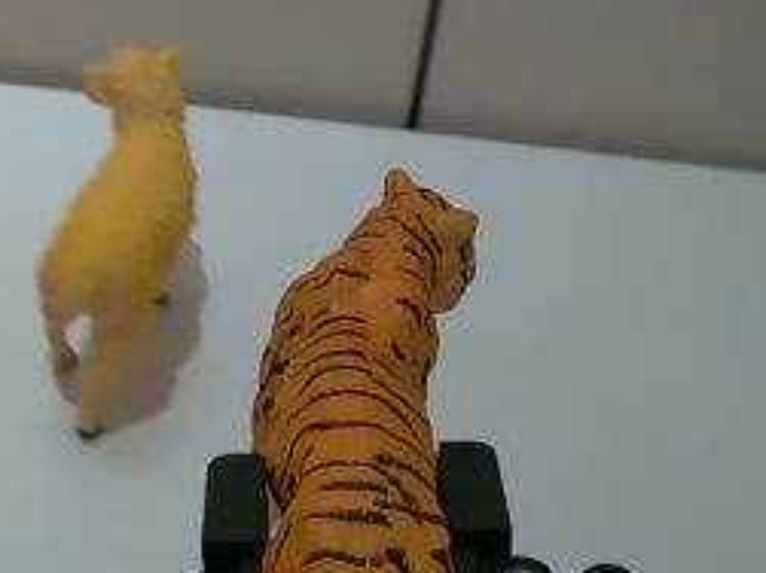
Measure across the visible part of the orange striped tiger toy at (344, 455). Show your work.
Actual size ~ 2.6 cm
Opposite edges: (255, 450), (435, 461)
Size in pixels = sqrt((435 - 255)**2 + (461 - 450)**2) = 180 px
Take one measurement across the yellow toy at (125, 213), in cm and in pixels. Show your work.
Actual size ~ 9.8 cm
Opposite edges: (73, 415), (169, 47)
Size in pixels = sqrt((169 - 73)**2 + (415 - 47)**2) = 380 px
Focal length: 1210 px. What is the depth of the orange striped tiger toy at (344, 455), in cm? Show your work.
Distance from the camera = focal length * actual size / size in pixels = 1210 * 2.6 / 180 = 17.5 cm
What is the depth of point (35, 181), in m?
0.37
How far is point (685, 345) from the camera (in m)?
0.35
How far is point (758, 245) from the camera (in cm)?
39.5
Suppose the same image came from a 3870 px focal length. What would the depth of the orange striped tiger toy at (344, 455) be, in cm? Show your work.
Distance from the camera = focal length * actual size / size in pixels = 3870 * 2.6 / 180 = 55.9 cm
